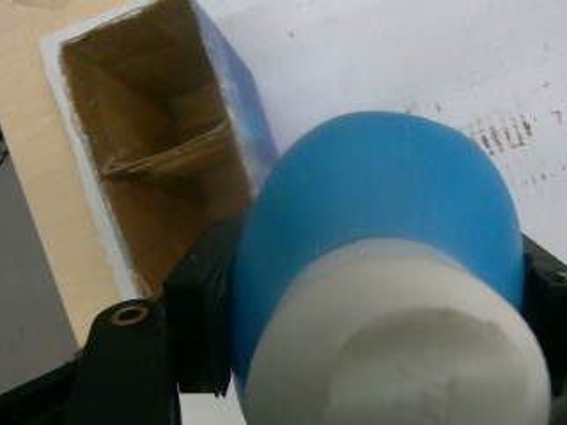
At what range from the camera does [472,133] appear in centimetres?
38.8

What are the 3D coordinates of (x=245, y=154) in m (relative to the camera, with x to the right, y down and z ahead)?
(-0.024, -0.038, 0.255)

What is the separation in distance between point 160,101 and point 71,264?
0.758 ft

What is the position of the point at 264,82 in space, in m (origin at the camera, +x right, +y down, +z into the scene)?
(-0.019, -0.141, 0.418)

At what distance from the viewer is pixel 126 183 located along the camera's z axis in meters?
0.299

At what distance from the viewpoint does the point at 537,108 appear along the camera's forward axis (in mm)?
377

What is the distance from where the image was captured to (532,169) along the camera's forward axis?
1.251 feet

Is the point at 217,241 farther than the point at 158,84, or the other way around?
the point at 158,84

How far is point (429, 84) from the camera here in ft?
1.287

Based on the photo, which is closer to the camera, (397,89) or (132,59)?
(132,59)

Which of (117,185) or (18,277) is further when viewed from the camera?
(18,277)

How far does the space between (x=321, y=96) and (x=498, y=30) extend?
0.196m

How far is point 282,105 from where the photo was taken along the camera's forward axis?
41.6 cm

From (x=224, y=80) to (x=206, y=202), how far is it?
19.4 cm

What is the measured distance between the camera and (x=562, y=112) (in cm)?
37.3

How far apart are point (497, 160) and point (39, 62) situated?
529 mm

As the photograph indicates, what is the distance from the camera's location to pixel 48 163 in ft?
1.578
